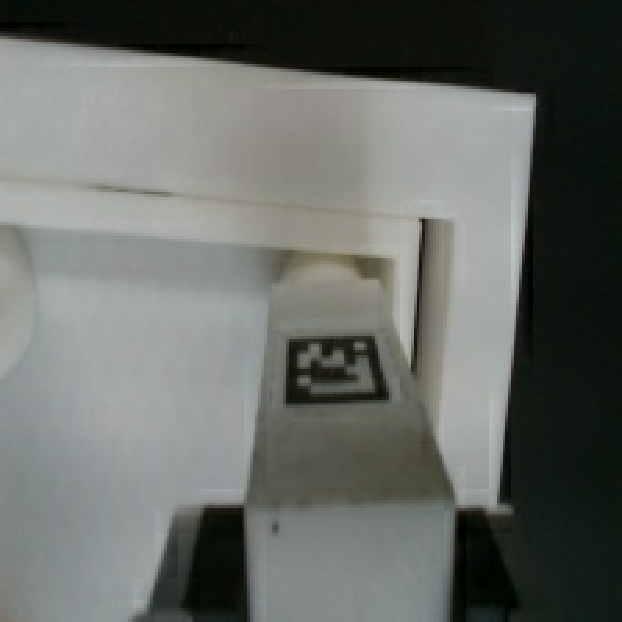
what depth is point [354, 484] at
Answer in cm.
about 6.5 centimeters
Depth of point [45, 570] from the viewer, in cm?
about 17.2 centimeters
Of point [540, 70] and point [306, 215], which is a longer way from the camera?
point [540, 70]
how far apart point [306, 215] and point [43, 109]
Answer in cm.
about 7.3 centimeters
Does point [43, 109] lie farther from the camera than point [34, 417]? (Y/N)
N
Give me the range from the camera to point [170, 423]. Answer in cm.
about 16.3 centimeters
